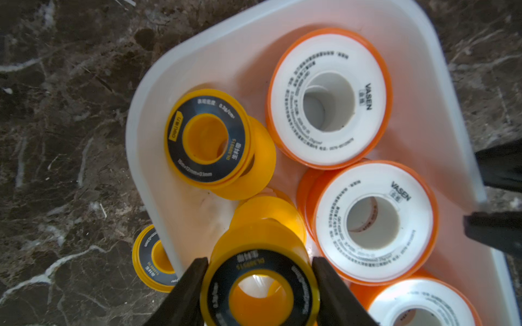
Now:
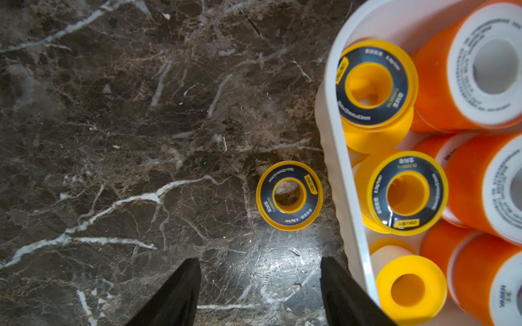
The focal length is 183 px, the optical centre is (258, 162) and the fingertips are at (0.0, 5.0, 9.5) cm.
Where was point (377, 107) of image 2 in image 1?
[217, 162]
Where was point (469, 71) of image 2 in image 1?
[301, 112]
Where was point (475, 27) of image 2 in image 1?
[296, 66]
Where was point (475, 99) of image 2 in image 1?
[313, 139]
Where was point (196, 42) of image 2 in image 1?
[47, 112]
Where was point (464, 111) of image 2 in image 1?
[300, 155]
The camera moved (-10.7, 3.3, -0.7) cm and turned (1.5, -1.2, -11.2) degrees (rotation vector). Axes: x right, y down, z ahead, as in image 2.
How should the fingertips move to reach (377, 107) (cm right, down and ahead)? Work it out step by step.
Same point in image 1: (217, 162)
Lens distortion: small
With the camera's turn undone = (217, 162) rotated by (-1.5, 1.2, 11.2) degrees = (221, 159)
Disparity in x = 221 − 377 = -156 px
Pixels from centre = 221 − 258 = -37 px
Depth = (focal length × move right − pixels from centre × move ahead) ÷ disparity = (183 × (-10.7) − (-37) × (-0.7)) ÷ (-156) = (-1958.1 − 25.9) ÷ (-156) = -1984 ÷ (-156) = 12.7 cm
Right of the camera ≈ 8.2 cm
Down from the camera ≈ -3.6 cm
From the fingertips = (right, down, depth) − fingertips = (8.2, -3.6, 12.7) − (0.0, 5.0, 9.5) = (8.2, -8.6, 3.2) cm
Between the fingers? no
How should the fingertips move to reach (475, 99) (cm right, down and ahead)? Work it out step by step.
Same point in image 1: (313, 139)
Lens distortion: small
With the camera's turn undone = (313, 139) rotated by (-1.5, 1.2, 11.2) degrees = (320, 155)
Disparity in x = 320 − 475 = -155 px
Pixels from centre = 320 − 258 = 62 px
Depth = (focal length × move right − pixels from centre × move ahead) ÷ disparity = (183 × (-10.7) − 62 × (-0.7)) ÷ (-155) = (-1958.1 − (-43.4)) ÷ (-155) = -1914.7 ÷ (-155) = 12.4 cm
Right of the camera ≈ 14.7 cm
Down from the camera ≈ -4.1 cm
From the fingertips = (right, down, depth) − fingertips = (14.7, -4.1, 12.4) − (0.0, 5.0, 9.5) = (14.7, -9.1, 2.9) cm
Between the fingers? no
